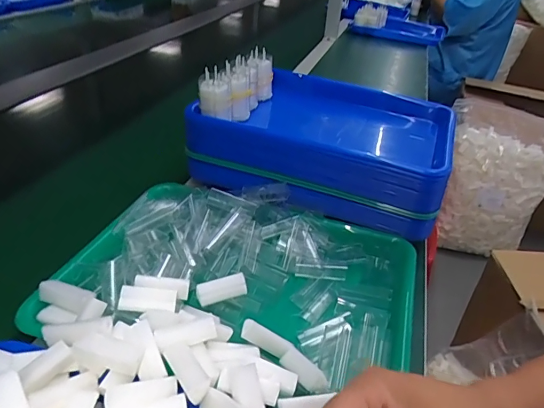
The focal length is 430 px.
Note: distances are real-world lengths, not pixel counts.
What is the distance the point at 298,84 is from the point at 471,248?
1.28 metres

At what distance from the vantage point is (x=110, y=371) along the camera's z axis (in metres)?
0.32

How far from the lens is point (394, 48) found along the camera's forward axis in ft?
4.17

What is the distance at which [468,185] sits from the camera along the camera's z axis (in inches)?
57.91

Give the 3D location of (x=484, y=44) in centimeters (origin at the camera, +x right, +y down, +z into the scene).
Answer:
(98.3, -73.9, 190.8)

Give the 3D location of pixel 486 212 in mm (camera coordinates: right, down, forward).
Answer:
(799, 33, 1538)

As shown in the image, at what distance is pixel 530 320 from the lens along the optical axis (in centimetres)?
71.5

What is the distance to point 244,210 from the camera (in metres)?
0.49

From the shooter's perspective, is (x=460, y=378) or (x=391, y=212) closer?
(x=391, y=212)

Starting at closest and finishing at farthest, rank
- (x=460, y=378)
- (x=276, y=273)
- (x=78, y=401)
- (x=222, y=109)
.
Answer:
(x=78, y=401) → (x=276, y=273) → (x=222, y=109) → (x=460, y=378)

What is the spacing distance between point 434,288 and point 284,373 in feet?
4.22

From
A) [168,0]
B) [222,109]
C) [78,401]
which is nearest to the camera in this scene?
[78,401]

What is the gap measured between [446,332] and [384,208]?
1.06 m

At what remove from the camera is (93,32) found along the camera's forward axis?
161.5 centimetres

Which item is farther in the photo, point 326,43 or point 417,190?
point 326,43

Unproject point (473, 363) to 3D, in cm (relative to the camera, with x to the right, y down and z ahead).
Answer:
(40.3, 32.0, 82.7)

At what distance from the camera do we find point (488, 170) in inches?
57.36

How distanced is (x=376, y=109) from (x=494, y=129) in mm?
1017

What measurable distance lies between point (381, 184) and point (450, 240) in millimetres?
1299

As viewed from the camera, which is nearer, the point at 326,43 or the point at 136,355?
the point at 136,355

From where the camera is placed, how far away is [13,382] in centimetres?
28.3

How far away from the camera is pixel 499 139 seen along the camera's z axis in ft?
4.75

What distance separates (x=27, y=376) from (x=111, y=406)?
6.5 cm
